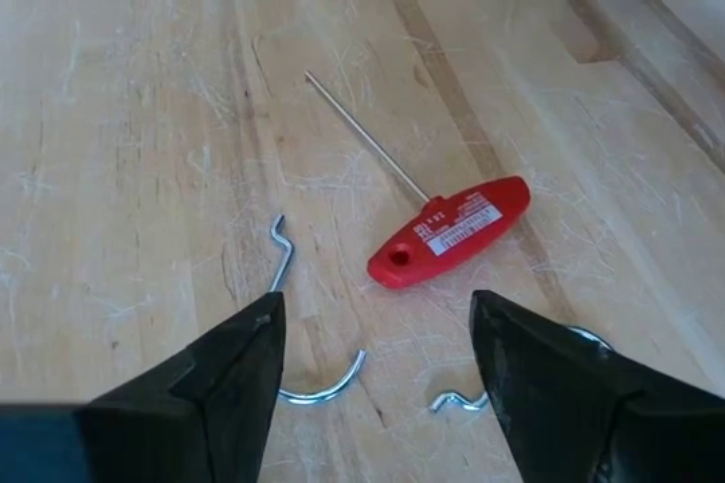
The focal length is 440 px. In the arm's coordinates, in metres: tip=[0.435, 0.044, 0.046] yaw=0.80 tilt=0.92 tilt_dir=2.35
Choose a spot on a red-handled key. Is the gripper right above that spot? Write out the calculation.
Red-handled key: pixel (449, 231)
Where the gripper would land: (364, 371)
Offset right in the image ~ 0.033 m
Offset up in the image ~ 0.048 m
Image right, in the arm's axes = (cos(yaw), sin(yaw)) = (cos(0.80), sin(0.80)) = (0.697, 0.717)
Image up, in the arm's axes = (-sin(yaw), cos(yaw)) = (-0.717, 0.697)
Move = offset right * image right + offset up * image up = 0.033 * (0.697, 0.717) + 0.048 * (-0.717, 0.697) = (-0.011, 0.057) m
New position = tip + move = (0.435, 0.044) + (-0.011, 0.057) = (0.424, 0.101) m
Length of the move = sqrt((-0.011)**2 + 0.057**2) = 0.058 m
Lined up (within 0.02 m)? 0.058 >= 0.02, so no
